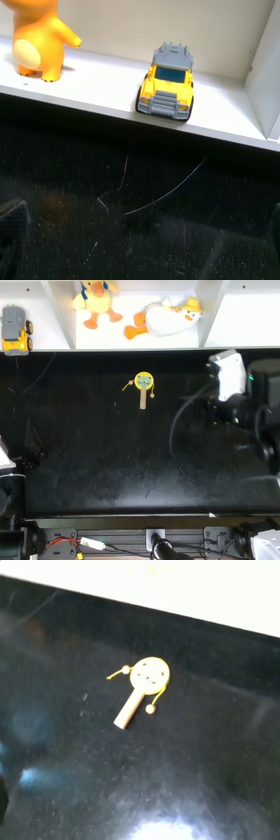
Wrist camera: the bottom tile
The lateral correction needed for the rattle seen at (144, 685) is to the right.
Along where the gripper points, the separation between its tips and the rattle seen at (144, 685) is 0.22 meters.
